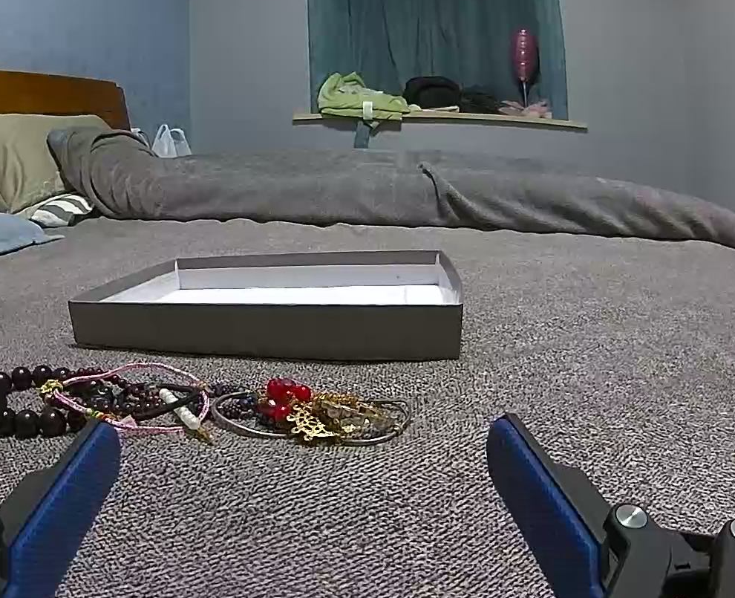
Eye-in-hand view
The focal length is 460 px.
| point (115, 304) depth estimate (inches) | 11 |
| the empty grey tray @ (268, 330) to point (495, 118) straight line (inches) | 91 |
